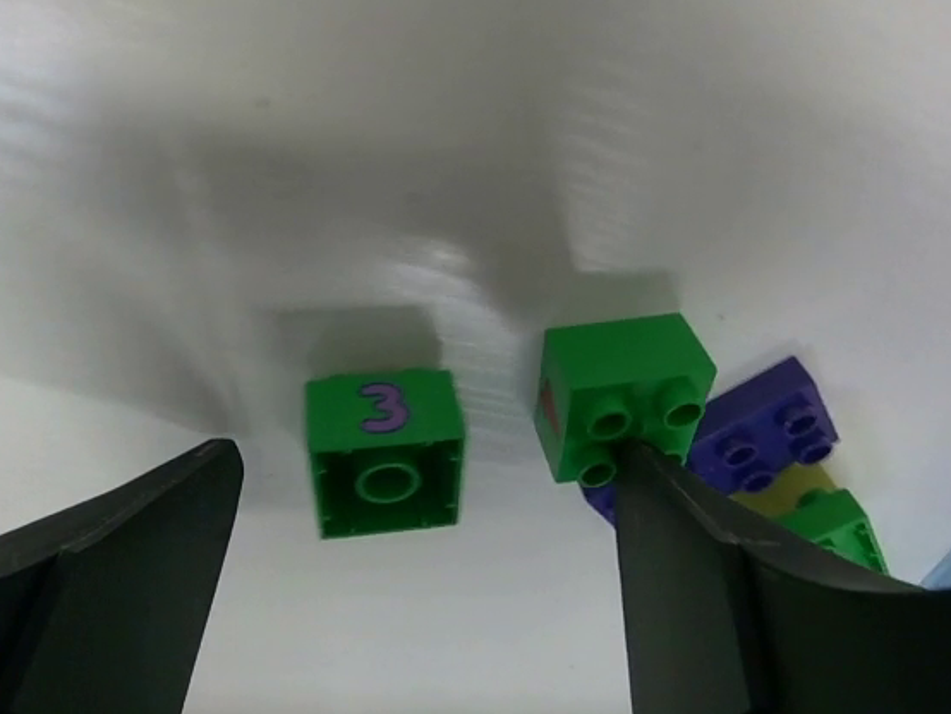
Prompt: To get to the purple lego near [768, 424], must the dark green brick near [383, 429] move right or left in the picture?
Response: right

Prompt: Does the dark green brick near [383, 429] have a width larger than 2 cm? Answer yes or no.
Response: yes

